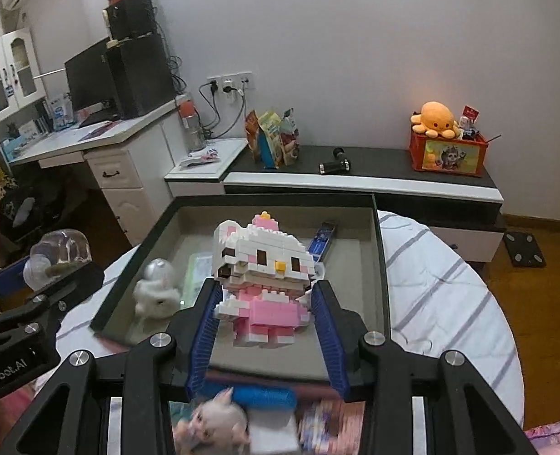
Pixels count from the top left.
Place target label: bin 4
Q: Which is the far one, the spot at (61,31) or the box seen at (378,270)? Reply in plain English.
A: The spot at (61,31) lies farther out.
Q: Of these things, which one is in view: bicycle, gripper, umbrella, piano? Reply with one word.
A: Gripper
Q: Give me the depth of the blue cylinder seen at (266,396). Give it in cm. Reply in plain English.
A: About 17.7 centimeters.
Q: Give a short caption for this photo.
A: Gripper holding a block-built toy
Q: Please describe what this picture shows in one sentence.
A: A black gripper holds a white and pink block-built toy above an open, dark-rimmed box on a table, with desks and a grey wall behind.
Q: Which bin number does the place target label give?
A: The label gives bin 4.
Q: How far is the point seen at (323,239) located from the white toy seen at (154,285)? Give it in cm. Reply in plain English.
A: roughly 20.1 centimeters
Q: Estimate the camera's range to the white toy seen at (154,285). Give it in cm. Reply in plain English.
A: That's 26.8 centimeters.
